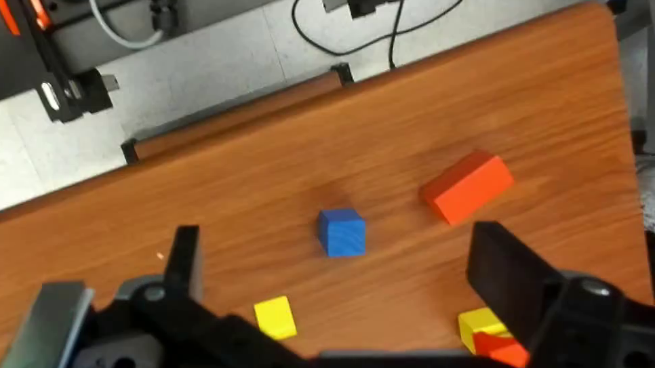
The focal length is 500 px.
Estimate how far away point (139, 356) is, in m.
0.114
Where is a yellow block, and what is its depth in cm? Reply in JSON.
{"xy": [472, 322], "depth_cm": 44.8}
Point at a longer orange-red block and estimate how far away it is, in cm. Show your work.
Pixel: (470, 189)
Edges: (432, 211), (503, 161)
Size in pixels = √((503 - 432)² + (211 - 161)²) = 87 px
Real size ≈ 6.7 cm
Distance from the camera = focal length × real size / size in pixels = 500 × 6.7 / 87 = 38.5 cm
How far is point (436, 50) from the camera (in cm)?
119.5
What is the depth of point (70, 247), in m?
0.416
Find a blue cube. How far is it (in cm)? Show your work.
Pixel: (343, 235)
Edges: (342, 209), (342, 257)
Size in pixels = 257 - 209 = 48 px
Real size ≈ 4.0 cm
Distance from the camera = focal length × real size / size in pixels = 500 × 4.0 / 48 = 41.7 cm
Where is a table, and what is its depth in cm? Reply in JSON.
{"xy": [253, 198], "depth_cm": 41.7}
